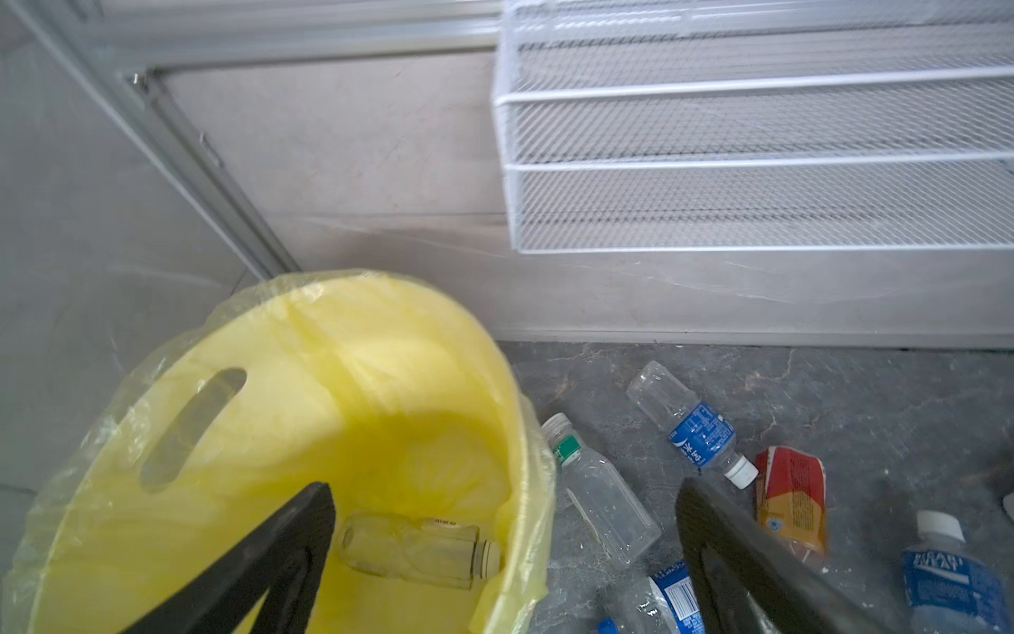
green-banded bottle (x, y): (598, 489)
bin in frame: yes
